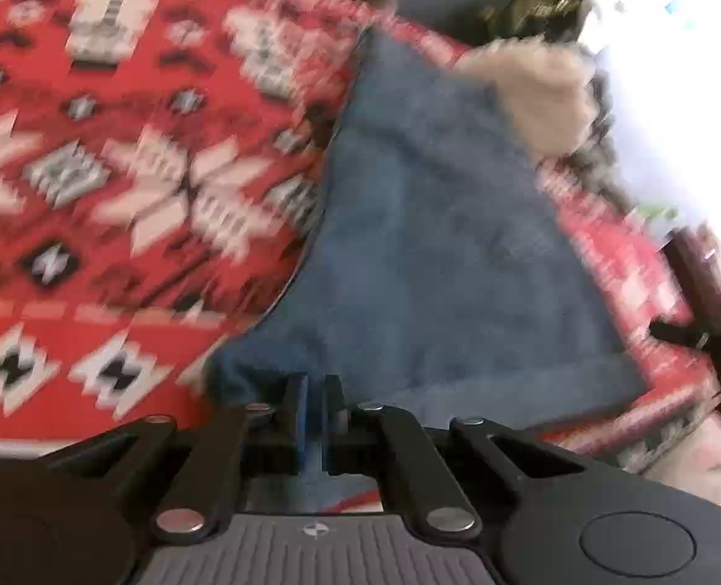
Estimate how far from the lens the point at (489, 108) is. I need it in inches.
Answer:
I'd estimate 16.1 inches.
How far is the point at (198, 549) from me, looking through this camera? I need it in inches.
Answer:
About 2.1 inches from the camera.
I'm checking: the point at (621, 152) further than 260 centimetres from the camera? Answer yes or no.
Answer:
No
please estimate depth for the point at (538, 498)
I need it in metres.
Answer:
That's 0.065 metres.
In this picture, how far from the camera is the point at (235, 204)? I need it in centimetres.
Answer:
Looks like 22.9 centimetres.
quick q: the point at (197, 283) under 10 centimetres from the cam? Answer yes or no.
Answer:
No
